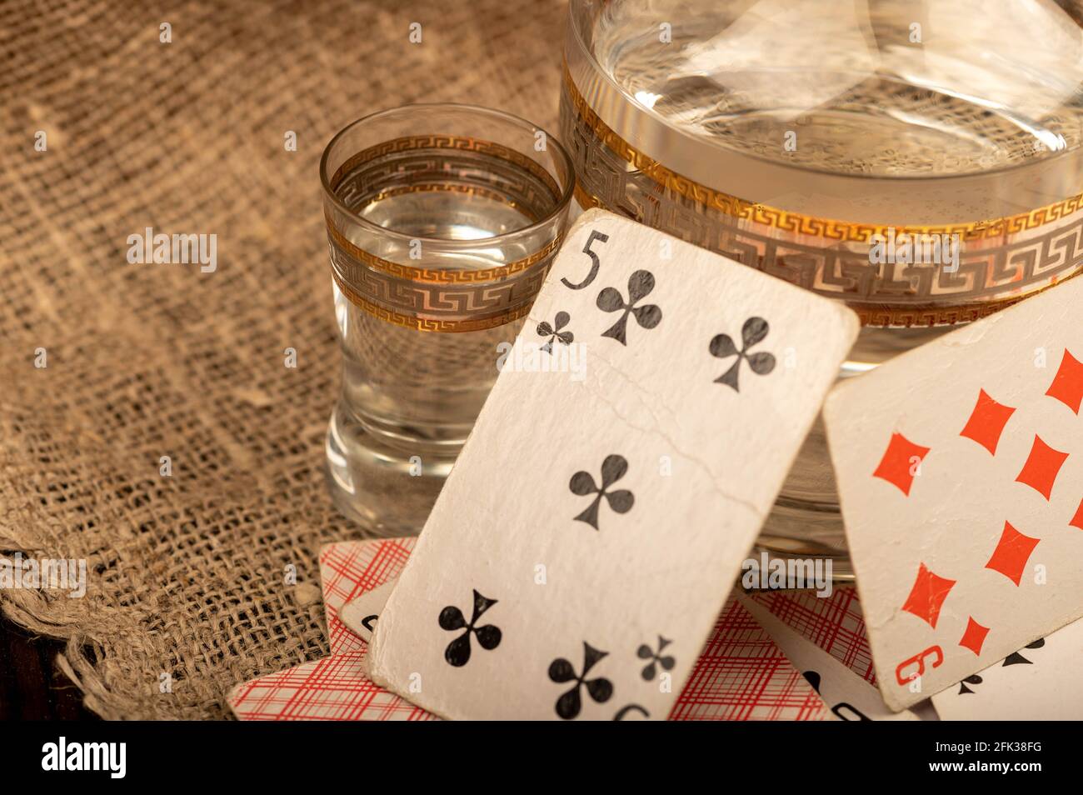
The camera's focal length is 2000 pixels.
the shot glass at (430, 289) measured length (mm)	70
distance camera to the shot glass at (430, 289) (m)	0.305
